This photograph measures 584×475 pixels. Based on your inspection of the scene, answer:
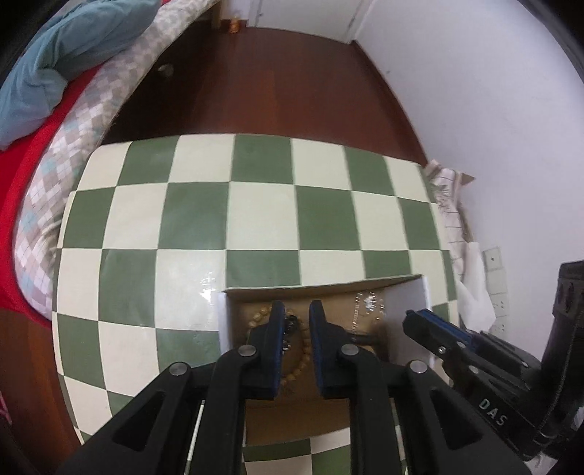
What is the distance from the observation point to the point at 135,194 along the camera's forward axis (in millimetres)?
209

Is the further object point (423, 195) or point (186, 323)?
point (423, 195)

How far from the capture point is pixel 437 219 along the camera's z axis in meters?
0.31

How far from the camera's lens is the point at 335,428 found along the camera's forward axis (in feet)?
0.43

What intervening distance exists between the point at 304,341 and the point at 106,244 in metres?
0.24

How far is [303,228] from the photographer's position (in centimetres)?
24.6

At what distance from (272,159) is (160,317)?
0.22 m

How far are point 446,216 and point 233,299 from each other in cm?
74.8

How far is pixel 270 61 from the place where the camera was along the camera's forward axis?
101.7cm

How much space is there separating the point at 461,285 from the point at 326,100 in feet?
3.48

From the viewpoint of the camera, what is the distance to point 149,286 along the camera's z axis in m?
0.19

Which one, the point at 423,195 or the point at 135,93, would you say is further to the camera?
the point at 135,93

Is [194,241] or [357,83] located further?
[357,83]

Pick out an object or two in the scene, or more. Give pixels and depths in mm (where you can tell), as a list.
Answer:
- dark wooden floor [277, 80]: 960 mm
- wooden bead bracelet [261, 314]
- open cardboard box [425, 290]: 181 mm
- table [262, 215]: 238 mm
- small dark ring [291, 325]

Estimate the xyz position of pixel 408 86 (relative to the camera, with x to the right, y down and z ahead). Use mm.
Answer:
(678, -958, 938)

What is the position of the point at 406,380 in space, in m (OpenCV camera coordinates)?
(0.040, 0.047, 0.061)

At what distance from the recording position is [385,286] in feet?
0.76

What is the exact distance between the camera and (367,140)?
0.96m
